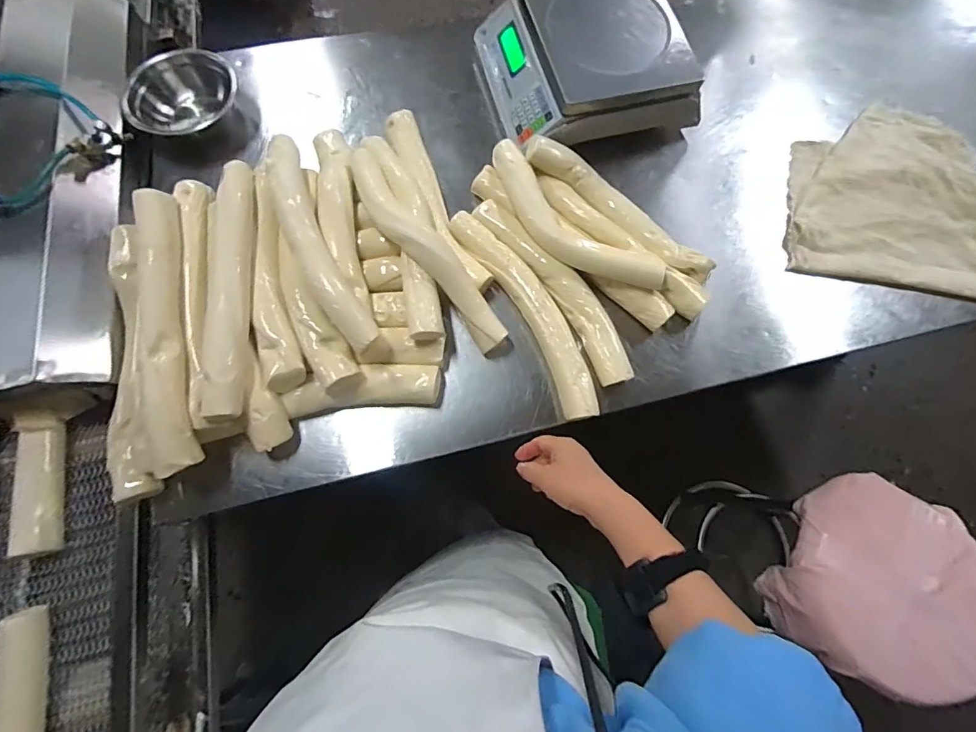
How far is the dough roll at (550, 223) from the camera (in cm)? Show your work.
Edges: (492, 154), (660, 290)
Real span ~ 32.5 cm
Apparent span = sqrt((660 - 492)**2 + (290 - 154)**2) = 216 px
Focal length ~ 470 px
Distance = focal length * real span / apparent span = 470 * 32.5 / 216 = 70.7 cm
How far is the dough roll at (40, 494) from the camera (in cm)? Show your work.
Edges: (38, 415), (35, 556)
Real span ~ 17.0 cm
Apparent span = sqrt((38 - 35)**2 + (556 - 415)**2) = 141 px
Distance = focal length * real span / apparent span = 470 * 17.0 / 141 = 56.7 cm
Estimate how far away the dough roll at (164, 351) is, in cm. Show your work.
Edges: (146, 189), (176, 472)
Real span ~ 35.2 cm
Apparent span = sqrt((176 - 146)**2 + (472 - 189)**2) = 285 px
Distance = focal length * real span / apparent span = 470 * 35.2 / 285 = 58.0 cm
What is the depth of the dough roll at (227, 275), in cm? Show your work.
Edges: (232, 161), (224, 420)
Real span ~ 33.5 cm
Apparent span = sqrt((232 - 224)**2 + (420 - 161)**2) = 259 px
Distance = focal length * real span / apparent span = 470 * 33.5 / 259 = 60.8 cm
